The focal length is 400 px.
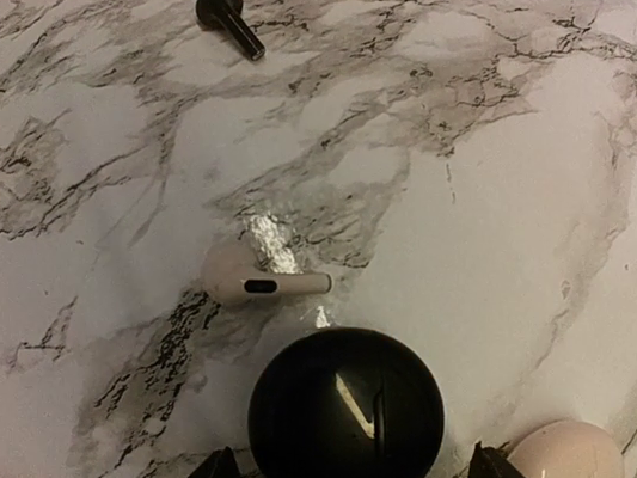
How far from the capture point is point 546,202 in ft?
0.401

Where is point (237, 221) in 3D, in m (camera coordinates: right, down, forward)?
(-0.023, -0.005, 0.112)

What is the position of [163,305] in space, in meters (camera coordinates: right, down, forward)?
(-0.044, 0.018, 0.107)

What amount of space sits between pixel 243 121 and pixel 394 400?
9.0 cm

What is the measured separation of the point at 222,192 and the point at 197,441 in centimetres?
7.1

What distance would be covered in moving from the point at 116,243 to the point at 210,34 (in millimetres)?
76

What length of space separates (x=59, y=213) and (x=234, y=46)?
3.08 inches

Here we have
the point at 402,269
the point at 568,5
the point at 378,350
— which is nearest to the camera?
the point at 378,350

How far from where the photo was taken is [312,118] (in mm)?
121

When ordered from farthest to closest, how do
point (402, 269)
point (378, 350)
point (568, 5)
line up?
point (568, 5), point (402, 269), point (378, 350)

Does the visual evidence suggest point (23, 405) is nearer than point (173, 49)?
Yes

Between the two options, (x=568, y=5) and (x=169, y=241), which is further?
(x=568, y=5)

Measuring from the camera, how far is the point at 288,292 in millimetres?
103

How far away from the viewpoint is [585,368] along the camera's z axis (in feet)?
0.367

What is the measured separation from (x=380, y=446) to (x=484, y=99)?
0.379 feet

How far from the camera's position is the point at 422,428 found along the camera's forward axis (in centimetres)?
8.7

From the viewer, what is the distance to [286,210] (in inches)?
4.50

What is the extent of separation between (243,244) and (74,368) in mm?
64

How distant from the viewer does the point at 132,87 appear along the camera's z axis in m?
0.119

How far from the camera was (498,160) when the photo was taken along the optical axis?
0.124m

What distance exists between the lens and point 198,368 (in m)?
0.104

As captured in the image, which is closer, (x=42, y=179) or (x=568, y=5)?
(x=42, y=179)

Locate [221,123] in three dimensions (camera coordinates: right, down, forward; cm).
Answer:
(-3.0, -3.5, 11.8)
